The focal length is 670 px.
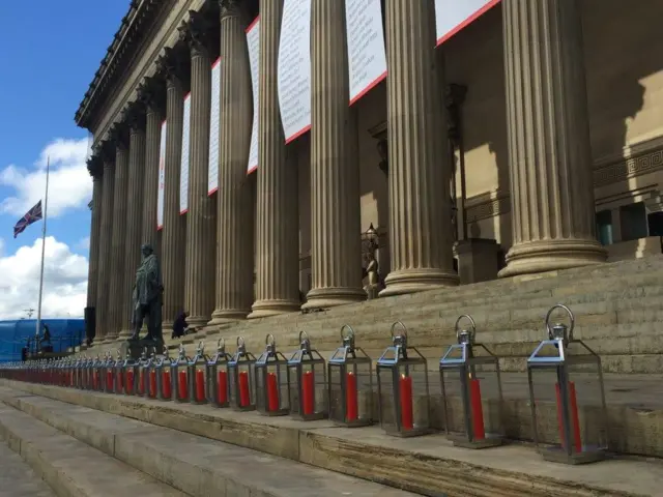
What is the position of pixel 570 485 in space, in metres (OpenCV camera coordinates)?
(1.00, 0.99, 2.82)

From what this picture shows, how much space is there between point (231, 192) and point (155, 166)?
1173 cm

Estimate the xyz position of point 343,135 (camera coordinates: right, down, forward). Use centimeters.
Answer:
(31, -296, 1761)

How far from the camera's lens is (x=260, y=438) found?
5523 millimetres

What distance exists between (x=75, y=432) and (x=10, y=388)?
56.9 feet

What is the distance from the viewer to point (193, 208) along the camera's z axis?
91.2 feet

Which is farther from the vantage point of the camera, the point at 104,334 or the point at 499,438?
the point at 104,334

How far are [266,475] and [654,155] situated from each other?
15.0 metres

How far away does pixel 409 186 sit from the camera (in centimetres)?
1429

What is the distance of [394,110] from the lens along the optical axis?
48.8ft

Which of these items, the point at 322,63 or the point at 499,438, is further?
the point at 322,63

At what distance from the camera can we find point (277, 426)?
5344 mm

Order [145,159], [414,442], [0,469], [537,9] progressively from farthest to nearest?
[145,159], [537,9], [0,469], [414,442]

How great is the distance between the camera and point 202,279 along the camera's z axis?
2680cm

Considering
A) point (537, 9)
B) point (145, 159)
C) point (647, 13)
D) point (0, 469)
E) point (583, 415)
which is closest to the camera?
point (583, 415)

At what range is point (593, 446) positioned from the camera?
3.42m

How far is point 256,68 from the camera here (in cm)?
2334

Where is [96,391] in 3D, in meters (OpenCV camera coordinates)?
(-4.77, 2.91, 13.70)

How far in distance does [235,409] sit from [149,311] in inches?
497

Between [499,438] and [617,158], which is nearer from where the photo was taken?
[499,438]

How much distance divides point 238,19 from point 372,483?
24083 mm

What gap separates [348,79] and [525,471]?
15898 mm

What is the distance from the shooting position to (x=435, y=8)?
15.0 metres
